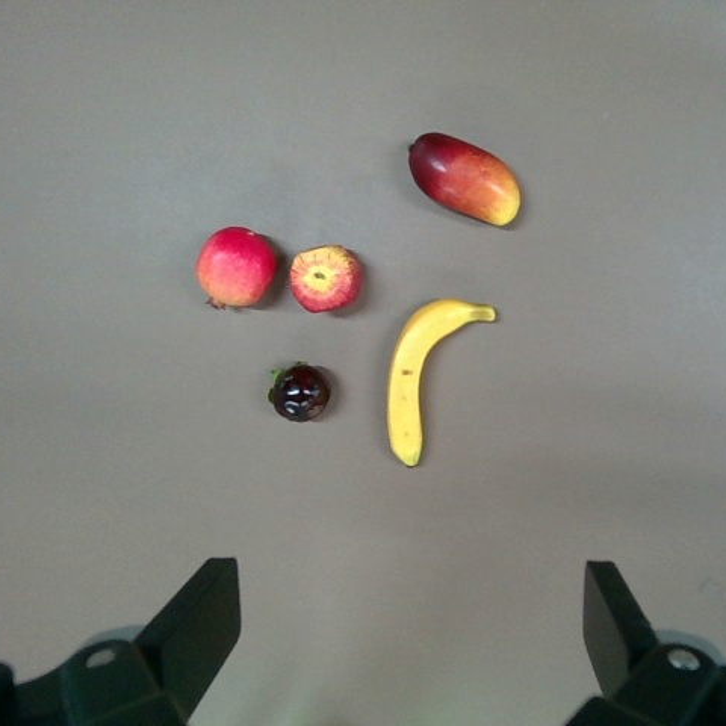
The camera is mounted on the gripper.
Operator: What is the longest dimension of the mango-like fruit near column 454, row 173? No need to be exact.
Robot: approx. 12 cm
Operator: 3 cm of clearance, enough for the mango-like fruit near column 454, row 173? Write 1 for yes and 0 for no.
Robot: 0
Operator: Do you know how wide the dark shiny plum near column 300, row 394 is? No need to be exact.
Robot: approx. 6 cm
